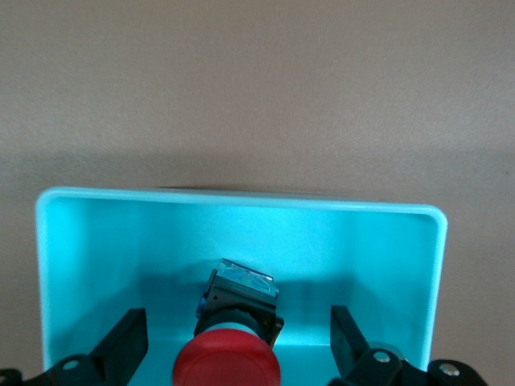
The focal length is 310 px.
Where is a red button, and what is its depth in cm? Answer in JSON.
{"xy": [228, 366], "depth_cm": 10.3}
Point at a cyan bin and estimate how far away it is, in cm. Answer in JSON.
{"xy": [402, 265], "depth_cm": 13.1}
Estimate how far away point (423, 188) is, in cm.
17.7
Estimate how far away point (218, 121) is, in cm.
17.0
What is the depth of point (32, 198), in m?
0.174
